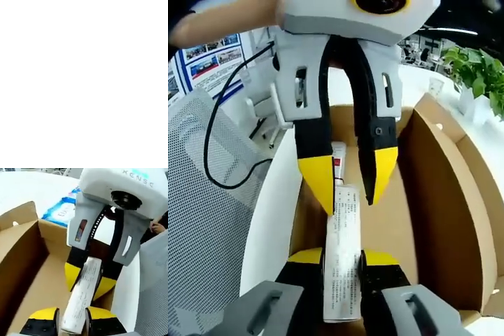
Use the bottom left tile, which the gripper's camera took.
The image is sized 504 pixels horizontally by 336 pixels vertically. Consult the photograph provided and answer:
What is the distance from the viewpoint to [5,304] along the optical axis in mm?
141

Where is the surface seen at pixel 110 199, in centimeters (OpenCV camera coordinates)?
(2.3, -4.4, 8.4)

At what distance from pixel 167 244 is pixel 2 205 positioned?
23.20 inches

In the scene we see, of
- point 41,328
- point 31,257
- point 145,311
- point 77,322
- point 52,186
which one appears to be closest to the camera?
point 41,328

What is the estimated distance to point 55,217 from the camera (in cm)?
28.2

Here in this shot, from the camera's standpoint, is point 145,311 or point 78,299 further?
point 145,311

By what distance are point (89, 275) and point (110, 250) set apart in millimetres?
50

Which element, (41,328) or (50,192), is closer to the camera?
(41,328)

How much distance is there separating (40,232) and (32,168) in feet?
15.451

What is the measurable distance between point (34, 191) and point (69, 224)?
1.462 ft

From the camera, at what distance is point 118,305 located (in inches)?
8.56

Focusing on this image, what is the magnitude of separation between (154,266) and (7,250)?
0.361m

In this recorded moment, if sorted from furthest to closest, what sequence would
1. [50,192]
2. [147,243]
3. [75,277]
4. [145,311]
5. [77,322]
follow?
[50,192] > [147,243] > [145,311] > [75,277] > [77,322]

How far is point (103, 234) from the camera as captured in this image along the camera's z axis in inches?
13.48

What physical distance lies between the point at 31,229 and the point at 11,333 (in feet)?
0.619

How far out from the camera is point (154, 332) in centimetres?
17.2

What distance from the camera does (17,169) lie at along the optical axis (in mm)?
2530

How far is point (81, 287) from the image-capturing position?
14.6cm

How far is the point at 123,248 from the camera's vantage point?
0.406 ft

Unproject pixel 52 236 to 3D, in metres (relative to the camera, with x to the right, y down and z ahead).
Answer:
(-0.058, -0.029, 0.199)

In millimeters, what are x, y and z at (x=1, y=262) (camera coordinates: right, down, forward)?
(-109, 13, 121)

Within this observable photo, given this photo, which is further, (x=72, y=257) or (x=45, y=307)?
(x=45, y=307)

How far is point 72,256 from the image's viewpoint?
134mm
